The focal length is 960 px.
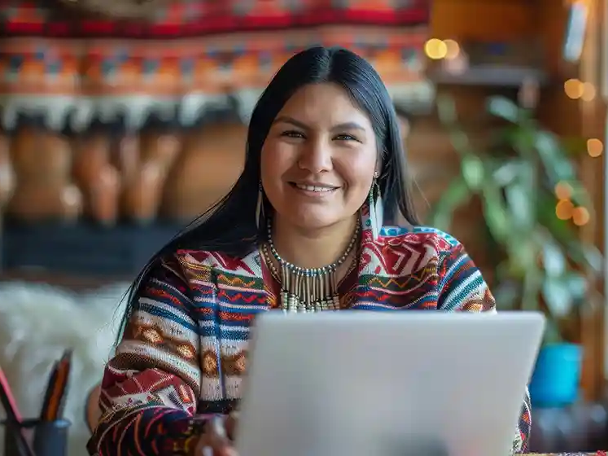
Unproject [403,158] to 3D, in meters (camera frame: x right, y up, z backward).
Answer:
(0.15, 0.11, -1.45)

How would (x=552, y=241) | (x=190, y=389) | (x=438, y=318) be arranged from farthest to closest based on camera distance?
(x=552, y=241) → (x=190, y=389) → (x=438, y=318)

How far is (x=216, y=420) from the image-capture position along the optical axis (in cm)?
99

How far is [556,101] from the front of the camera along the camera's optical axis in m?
3.40

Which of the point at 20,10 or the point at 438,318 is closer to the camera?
the point at 438,318

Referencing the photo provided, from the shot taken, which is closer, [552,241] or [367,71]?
[367,71]

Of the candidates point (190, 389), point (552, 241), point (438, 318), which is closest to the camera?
point (438, 318)

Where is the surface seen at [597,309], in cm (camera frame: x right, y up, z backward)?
(93, -26, -306)

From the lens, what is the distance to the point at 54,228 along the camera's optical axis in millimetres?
3456

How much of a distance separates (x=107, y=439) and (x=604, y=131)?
2321 millimetres

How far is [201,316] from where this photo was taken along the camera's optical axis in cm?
132

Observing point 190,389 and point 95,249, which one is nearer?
point 190,389

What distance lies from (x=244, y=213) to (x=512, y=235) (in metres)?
1.77

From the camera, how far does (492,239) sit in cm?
327

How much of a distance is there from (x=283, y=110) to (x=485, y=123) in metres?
2.30

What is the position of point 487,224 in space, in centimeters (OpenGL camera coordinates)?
(61, 1, -320)

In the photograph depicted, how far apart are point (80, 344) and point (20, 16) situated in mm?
1689

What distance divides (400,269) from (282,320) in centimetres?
58

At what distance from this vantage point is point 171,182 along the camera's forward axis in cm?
352

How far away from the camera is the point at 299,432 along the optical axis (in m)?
0.93

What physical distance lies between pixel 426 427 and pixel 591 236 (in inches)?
90.5

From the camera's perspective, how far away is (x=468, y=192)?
3225 mm

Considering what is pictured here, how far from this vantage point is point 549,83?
3415mm
